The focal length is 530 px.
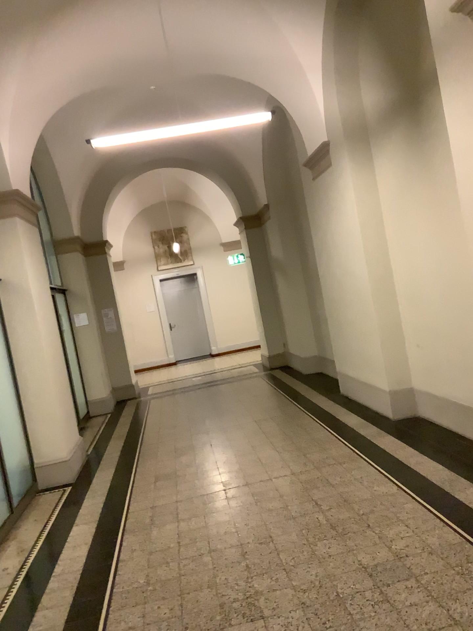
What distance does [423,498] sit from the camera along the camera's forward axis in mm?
3488

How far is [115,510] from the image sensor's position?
4246 mm

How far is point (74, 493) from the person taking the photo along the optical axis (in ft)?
16.1

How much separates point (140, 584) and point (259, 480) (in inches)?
58.7

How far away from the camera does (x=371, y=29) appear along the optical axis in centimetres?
455

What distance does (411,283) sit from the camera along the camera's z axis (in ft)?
15.9

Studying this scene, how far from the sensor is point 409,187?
4.60 m

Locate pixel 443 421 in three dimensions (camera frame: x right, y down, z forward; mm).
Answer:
(1908, 1035, 4820)

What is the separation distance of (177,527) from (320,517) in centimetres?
102

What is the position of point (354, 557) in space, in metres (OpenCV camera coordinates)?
(0.67, 1.39, 2.93)

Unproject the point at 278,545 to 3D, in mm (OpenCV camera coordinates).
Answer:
(264, 1450, 3229)

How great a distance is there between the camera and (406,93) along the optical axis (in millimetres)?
4332

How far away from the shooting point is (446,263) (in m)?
4.34

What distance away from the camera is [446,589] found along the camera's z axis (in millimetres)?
2531

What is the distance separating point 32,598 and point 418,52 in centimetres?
460

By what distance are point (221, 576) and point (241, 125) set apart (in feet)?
10.9
